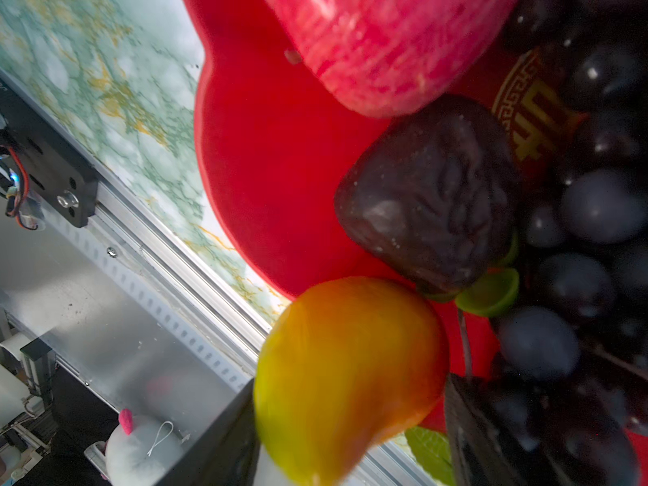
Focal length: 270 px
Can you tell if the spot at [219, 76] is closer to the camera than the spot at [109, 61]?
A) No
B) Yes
B
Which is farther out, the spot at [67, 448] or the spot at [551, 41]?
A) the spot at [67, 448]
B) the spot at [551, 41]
A
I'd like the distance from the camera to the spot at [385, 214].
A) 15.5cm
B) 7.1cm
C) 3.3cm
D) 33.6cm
B
